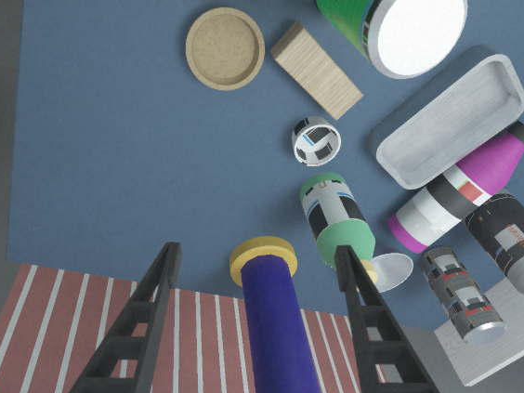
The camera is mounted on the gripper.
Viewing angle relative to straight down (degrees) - 40 degrees
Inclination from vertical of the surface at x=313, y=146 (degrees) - 89 degrees
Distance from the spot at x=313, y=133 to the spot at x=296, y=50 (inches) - 3.8 inches
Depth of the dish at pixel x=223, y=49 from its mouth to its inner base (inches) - 0.4 inches
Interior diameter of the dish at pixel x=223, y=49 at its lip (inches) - 2.2 inches
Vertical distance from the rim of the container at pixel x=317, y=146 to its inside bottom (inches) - 0.8 inches
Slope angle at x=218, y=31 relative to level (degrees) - 0 degrees
